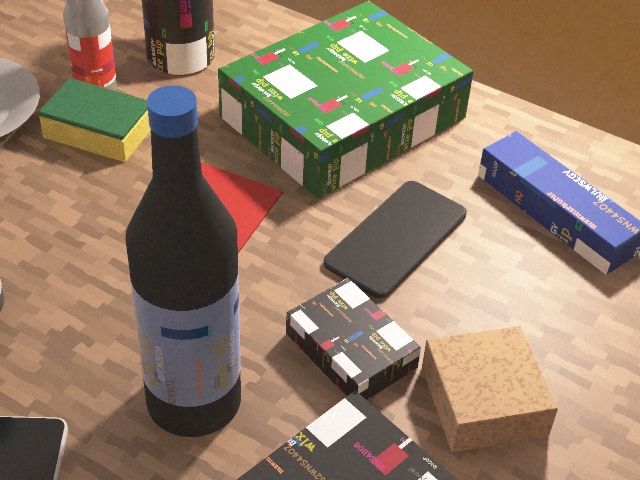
- I need to know: is the phone at (395,239) nearer the camera than the bottle at (184,279) is?
(A) No (B) Yes
- (A)
- I need to know if the spot at pixel (606,77) is closer than 6700 millimeters to the camera.
(A) Yes (B) No
- (A)
- Say which is nearer to the lens: the spot at pixel (339,250) or the spot at pixel (56,79).
(A) the spot at pixel (339,250) (B) the spot at pixel (56,79)
- (A)
- Work out how far the box at (343,96) is from the camera's viewpoint.
(A) 628 millimeters (B) 1058 millimeters (C) 1781 millimeters
- (B)
- which of the spot at pixel (484,154) and the spot at pixel (391,447) does the camera see from farther away
(A) the spot at pixel (391,447) (B) the spot at pixel (484,154)
- (B)
- Q: distance between the bottle at (184,279) and the box at (343,96)?
(A) 392 millimeters (B) 259 millimeters
- (A)
- The spot at pixel (217,352) nearer to the lens than the spot at pixel (409,220)?
(A) Yes (B) No
- (A)
